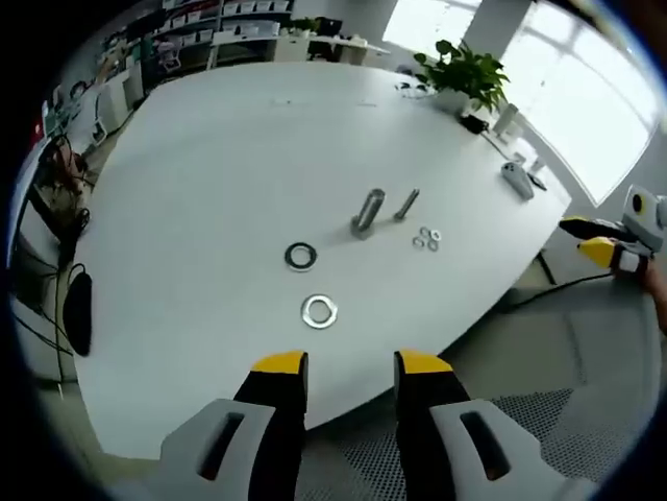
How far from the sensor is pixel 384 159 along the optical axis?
38.0 cm

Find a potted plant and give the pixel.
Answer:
(459, 78)

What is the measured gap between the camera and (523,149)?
94.0 centimetres

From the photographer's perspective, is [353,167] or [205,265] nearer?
[205,265]

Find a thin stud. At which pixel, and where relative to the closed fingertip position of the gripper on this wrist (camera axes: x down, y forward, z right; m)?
(405, 206), offset (-0.115, 0.157, 0.080)

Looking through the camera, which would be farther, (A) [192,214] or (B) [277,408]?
(A) [192,214]

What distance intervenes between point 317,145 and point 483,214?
34.5 cm

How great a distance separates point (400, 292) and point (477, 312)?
12.4 centimetres

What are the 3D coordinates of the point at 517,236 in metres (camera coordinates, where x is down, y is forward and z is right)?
(-0.041, 0.384, 0.378)

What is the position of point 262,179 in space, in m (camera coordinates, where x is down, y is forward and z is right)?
(-0.109, 0.288, -0.122)

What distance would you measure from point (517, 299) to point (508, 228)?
18.2cm

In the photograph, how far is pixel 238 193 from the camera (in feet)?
0.88

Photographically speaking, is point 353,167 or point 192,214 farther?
point 353,167

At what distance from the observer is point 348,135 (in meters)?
0.40

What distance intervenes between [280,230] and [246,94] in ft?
1.59

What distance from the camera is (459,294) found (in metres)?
0.27

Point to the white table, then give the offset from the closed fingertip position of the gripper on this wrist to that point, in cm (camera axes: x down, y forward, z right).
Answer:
(208, 158), offset (-21.1, 16.5, -22.7)

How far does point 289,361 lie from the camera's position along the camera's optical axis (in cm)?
9.0

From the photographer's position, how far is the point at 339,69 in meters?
0.72

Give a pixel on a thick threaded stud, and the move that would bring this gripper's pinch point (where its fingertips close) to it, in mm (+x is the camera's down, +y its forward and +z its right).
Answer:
[366,213], offset (-96, 118, 24)

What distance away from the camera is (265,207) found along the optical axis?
0.871 feet

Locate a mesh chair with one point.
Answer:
(565,446)
